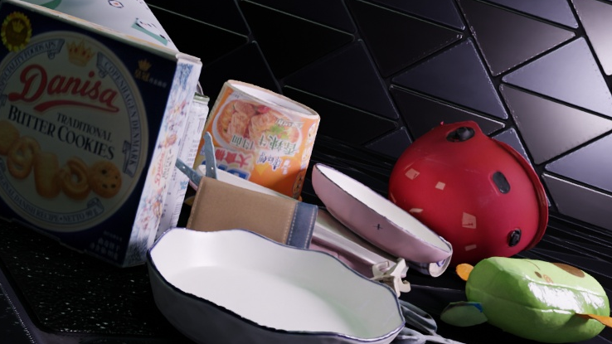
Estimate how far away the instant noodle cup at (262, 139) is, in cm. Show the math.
Edges: (208, 116), (311, 156)
Real span: about 13.3 cm
Span in pixels = sqrt((311 - 208)^2 + (156 - 116)^2) = 110 px
Focal length: about 760 px
Distance from the camera = focal length * real span / span in pixels = 760 * 13.3 / 110 = 91.9 cm
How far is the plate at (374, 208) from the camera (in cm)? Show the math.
Edges: (311, 170), (449, 259)
Real span: about 19.4 cm
Span in pixels = sqrt((449 - 311)^2 + (259 - 170)^2) = 164 px
Distance from the camera = focal length * real span / span in pixels = 760 * 19.4 / 164 = 89.9 cm
